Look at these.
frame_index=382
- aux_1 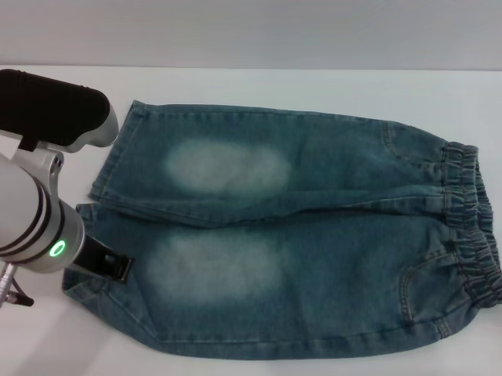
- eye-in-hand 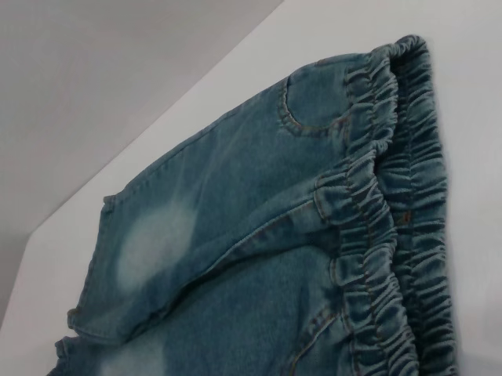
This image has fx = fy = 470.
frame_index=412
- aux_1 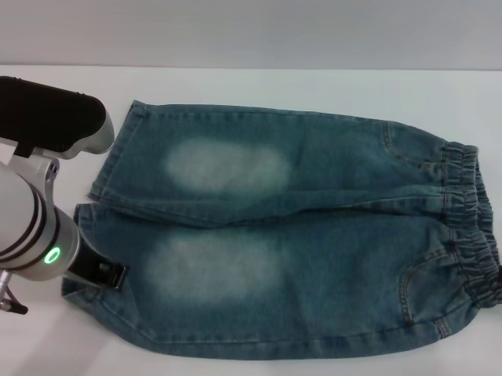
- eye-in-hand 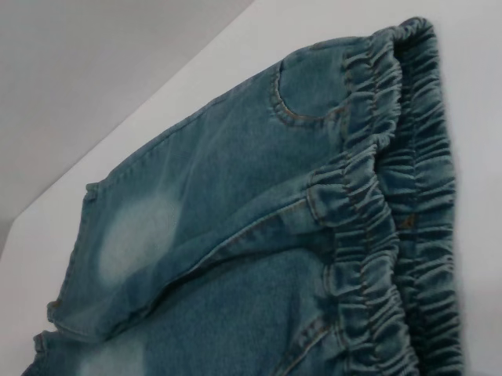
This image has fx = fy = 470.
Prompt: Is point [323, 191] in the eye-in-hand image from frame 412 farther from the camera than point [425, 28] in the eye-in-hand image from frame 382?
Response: no

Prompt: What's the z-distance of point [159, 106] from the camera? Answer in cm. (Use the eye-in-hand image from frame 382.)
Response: 63.6

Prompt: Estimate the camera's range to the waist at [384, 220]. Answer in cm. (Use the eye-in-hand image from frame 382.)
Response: 27.5

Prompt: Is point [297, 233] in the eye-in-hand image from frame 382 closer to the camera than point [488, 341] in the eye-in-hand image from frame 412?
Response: no

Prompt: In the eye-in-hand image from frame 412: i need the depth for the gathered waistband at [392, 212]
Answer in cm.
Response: 25.5

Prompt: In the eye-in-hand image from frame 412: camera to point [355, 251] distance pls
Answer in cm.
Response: 25.4

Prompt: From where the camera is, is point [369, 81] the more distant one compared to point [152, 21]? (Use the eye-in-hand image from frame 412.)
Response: no

